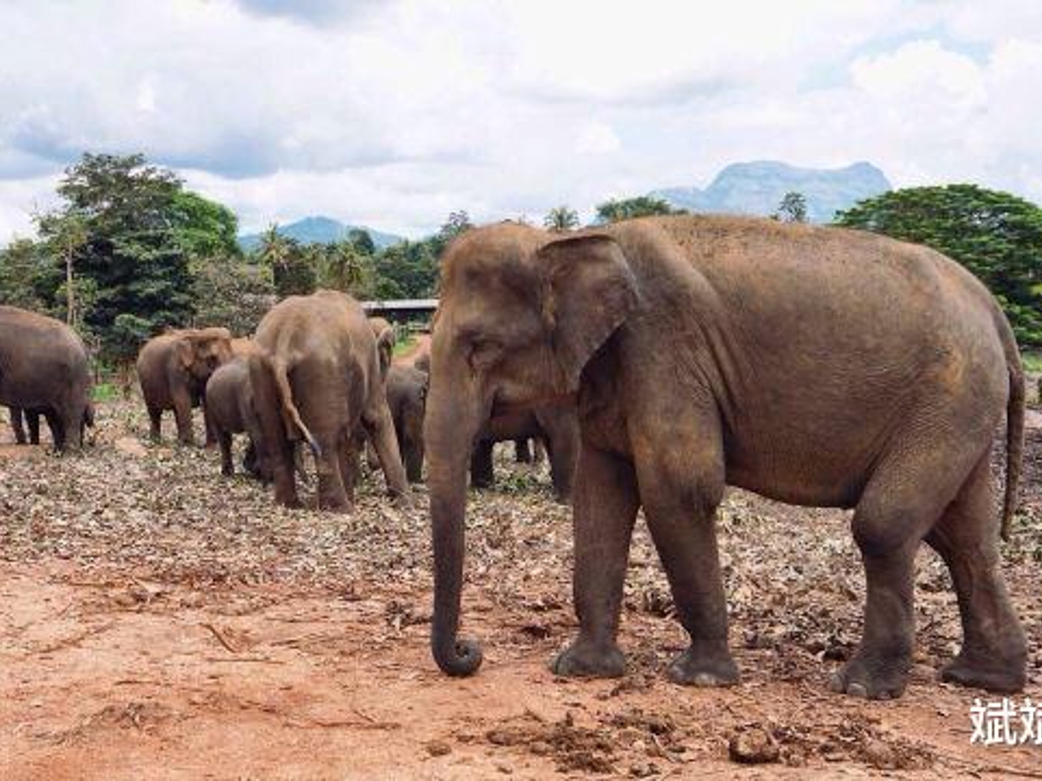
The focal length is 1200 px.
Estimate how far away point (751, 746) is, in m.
5.24
